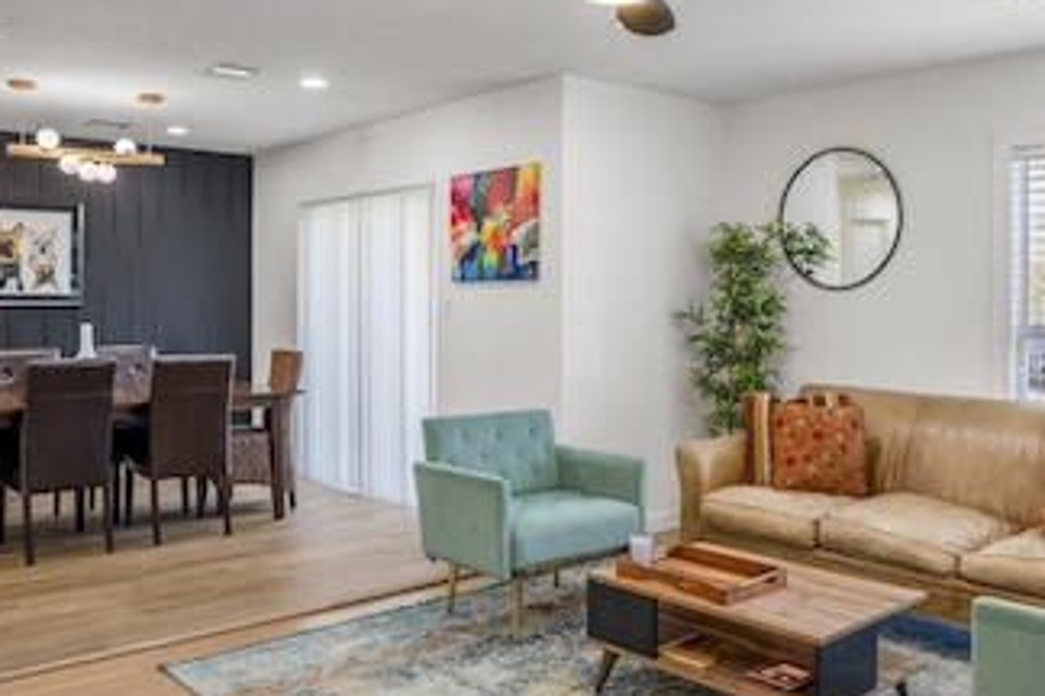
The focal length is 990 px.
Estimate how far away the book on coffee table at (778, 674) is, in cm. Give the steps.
Edges: (747, 667), (810, 685)
True size ≈ 19.7 cm
Size in the image = √((810 − 747)² + (685 − 667)²) = 66 px
Distance = focal length × true size / size in the image = 990 × 19.7 / 66 = 295.5 cm
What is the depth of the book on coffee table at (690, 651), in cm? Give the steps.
Edges: (661, 645), (717, 661)
True size ≈ 19.0 cm
Size in the image = √((717 − 661)² + (661 − 645)²) = 58 px
Distance = focal length × true size / size in the image = 990 × 19.0 / 58 = 324.3 cm
